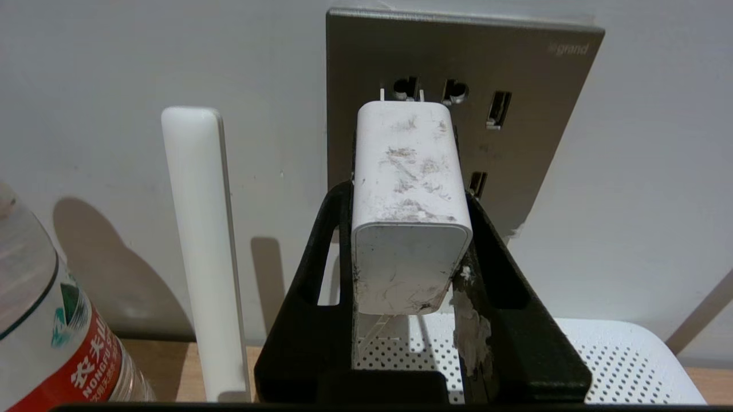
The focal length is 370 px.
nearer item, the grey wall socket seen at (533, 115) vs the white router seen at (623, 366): the grey wall socket
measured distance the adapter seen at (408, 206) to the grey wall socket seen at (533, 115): 3 inches
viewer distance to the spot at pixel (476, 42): 4 inches
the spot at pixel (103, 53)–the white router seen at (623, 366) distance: 11 inches
